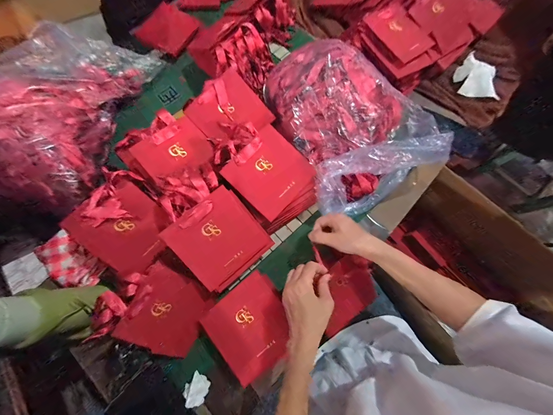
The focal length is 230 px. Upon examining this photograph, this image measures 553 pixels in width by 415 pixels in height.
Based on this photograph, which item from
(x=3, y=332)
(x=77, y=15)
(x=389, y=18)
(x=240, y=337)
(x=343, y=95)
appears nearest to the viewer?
(x=3, y=332)

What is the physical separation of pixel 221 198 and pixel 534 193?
112.6cm

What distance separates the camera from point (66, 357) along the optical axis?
424 millimetres

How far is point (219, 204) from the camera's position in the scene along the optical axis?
42.8 centimetres

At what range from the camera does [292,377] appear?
32.5 centimetres

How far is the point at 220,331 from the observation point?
428 mm

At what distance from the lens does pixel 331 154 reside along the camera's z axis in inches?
19.56

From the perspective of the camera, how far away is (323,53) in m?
0.506

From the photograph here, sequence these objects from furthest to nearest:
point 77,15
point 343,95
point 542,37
point 77,15, point 542,37, point 343,95

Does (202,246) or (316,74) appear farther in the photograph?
(316,74)

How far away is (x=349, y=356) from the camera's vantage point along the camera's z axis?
49.1 centimetres

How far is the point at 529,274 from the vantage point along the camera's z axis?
2.088 ft

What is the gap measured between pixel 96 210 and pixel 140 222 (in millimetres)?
73

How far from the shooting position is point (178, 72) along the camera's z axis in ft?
2.185

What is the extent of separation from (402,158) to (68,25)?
3.891ft

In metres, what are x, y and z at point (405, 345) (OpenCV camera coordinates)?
(0.278, 0.298, 0.507)

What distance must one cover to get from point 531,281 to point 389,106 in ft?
2.057

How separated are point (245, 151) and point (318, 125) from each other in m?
0.163

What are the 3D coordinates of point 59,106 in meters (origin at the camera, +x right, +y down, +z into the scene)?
(-0.476, -0.221, 0.514)

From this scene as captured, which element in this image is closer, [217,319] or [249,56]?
[217,319]

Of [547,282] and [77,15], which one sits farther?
[77,15]

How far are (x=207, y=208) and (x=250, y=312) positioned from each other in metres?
0.209

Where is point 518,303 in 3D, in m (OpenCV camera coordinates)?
(0.698, 0.277, 0.676)
